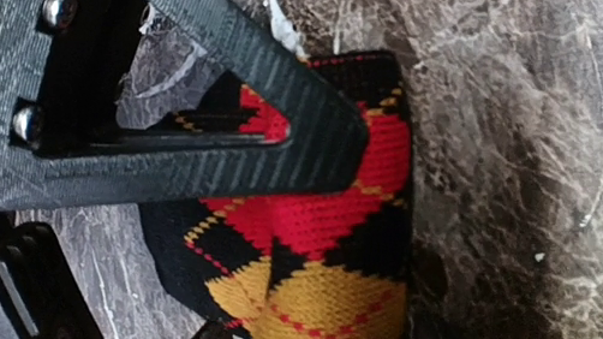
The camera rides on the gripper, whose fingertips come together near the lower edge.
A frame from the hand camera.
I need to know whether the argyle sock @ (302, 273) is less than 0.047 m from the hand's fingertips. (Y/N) Y
